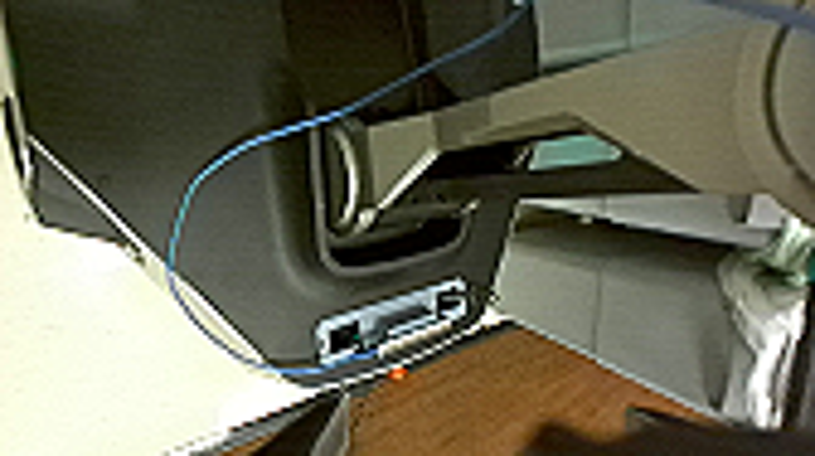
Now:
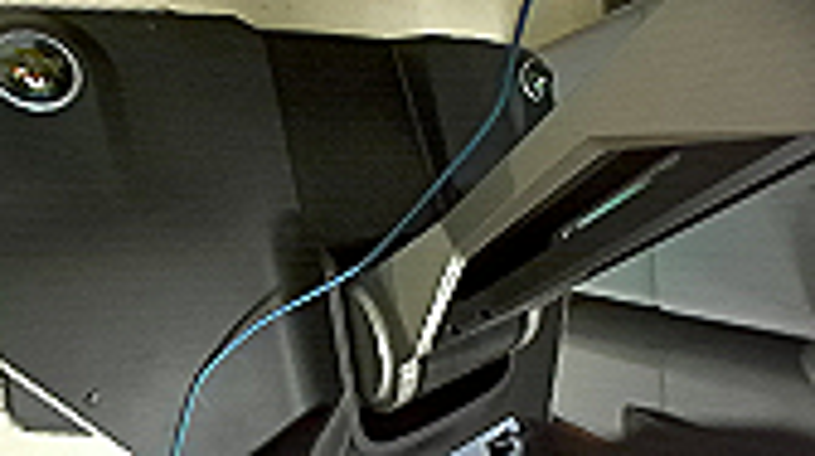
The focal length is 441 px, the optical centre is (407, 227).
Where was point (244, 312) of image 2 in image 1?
[232, 140]
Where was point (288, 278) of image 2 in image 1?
[273, 117]
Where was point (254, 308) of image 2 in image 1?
[241, 138]
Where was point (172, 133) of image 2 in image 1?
out of view
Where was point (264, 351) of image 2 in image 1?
[249, 175]
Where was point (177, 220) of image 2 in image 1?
[179, 48]
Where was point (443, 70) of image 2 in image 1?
out of view
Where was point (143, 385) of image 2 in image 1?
[147, 182]
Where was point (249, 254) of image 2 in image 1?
[241, 90]
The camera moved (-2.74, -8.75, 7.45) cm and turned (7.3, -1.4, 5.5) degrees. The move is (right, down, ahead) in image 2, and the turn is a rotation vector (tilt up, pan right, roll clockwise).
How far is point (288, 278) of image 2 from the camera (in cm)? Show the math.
Match in image 1: (273, 117)
Lens distortion: small
Without the rotation = (273, 117) rotated by (-7.3, 1.4, -5.5) degrees = (280, 188)
Parallax in y = 188 − 278 = -90 px
Pixels from centre = 188 − 227 = -39 px
Depth = (focal length × move down − pixels from centre × move ahead) ÷ parallax = (441 × (-8.75) − (-39) × 7.45) ÷ (-90) = (-3858.75 − (-290.55)) ÷ (-90) = -3568.2 ÷ (-90) = 39.6 cm
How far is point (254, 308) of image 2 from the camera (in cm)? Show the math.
Match in image 1: (241, 138)
Lens distortion: small
Without the rotation = (241, 138) rotated by (-7.3, 1.4, -5.5) degrees = (251, 211)
Parallax in y = 211 − 308 = -97 px
Pixels from centre = 211 − 227 = -16 px
Depth = (focal length × move down − pixels from centre × move ahead) ÷ parallax = (441 × (-8.75) − (-16) × 7.45) ÷ (-97) = (-3858.75 − (-119.2)) ÷ (-97) = -3739.55 ÷ (-97) = 38.6 cm
